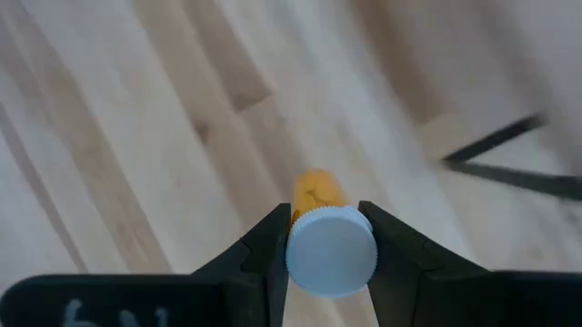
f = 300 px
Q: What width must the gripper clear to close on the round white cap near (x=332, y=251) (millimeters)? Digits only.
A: 25
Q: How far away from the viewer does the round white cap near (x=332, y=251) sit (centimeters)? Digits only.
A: 8.1
